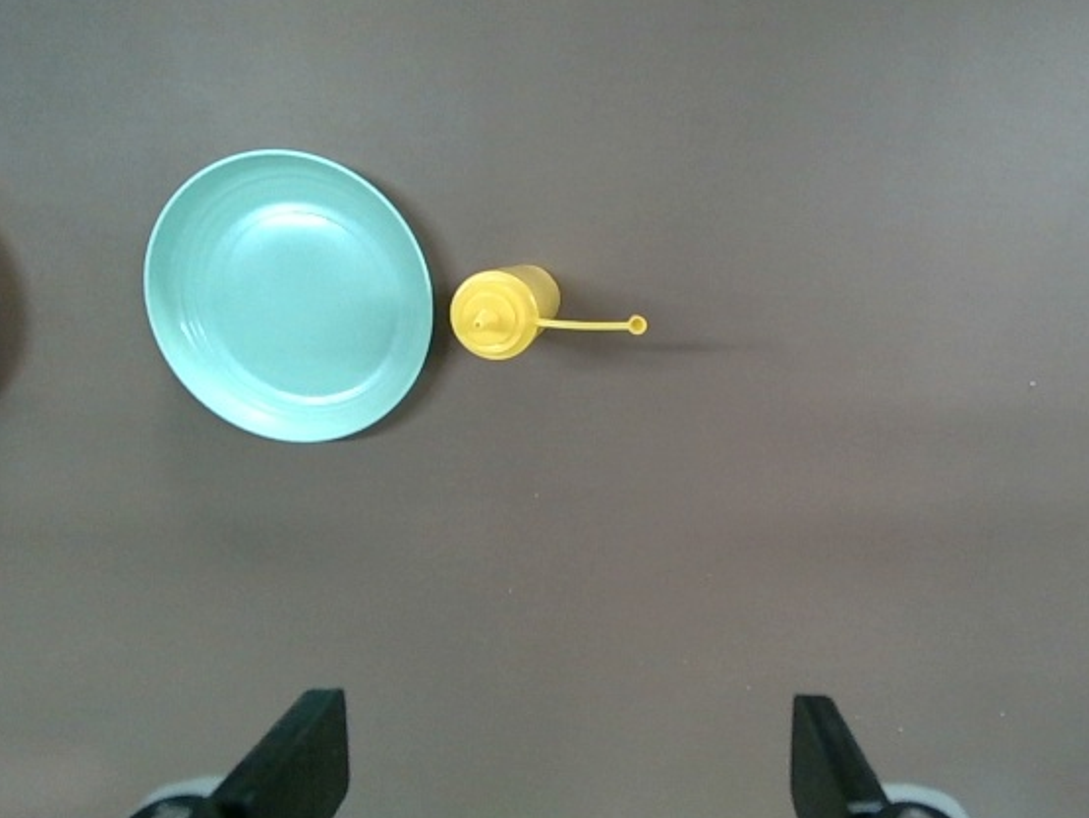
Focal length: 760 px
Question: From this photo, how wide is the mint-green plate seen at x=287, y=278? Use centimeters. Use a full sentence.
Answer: The estimated width of the mint-green plate seen at x=287, y=278 is 19.9 centimeters.

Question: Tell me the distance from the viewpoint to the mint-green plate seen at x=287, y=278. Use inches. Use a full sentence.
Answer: The z-distance from the camera to the mint-green plate seen at x=287, y=278 is 21.1 inches.

